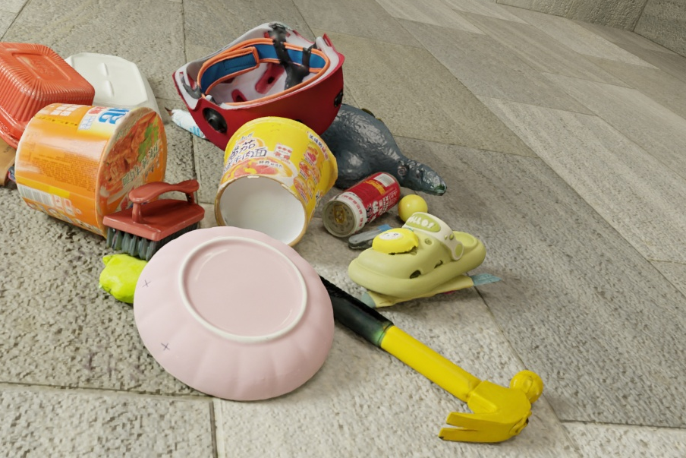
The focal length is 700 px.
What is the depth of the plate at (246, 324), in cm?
64.9
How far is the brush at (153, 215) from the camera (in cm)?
74.5
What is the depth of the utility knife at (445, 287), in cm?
79.2
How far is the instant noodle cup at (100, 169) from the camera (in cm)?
75.8
